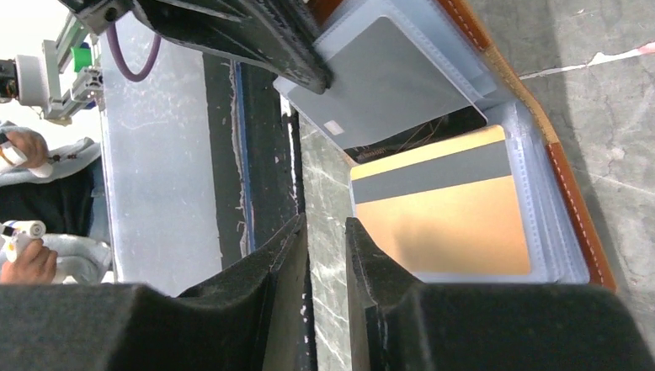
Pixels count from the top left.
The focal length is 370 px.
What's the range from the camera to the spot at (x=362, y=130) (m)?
0.163 m
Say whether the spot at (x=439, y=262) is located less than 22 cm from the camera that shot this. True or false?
true
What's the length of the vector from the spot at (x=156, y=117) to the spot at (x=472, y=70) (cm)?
40.8 cm
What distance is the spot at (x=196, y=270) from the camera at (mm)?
389 mm
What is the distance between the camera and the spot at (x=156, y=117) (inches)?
17.3 in
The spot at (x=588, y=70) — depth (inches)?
5.0 in
